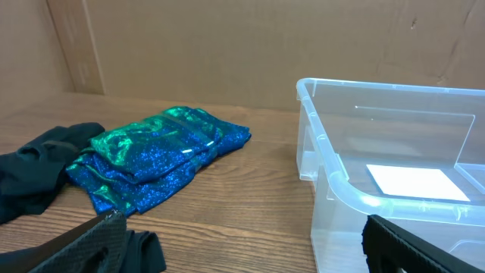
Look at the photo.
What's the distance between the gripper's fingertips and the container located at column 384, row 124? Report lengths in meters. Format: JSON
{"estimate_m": 0.388}
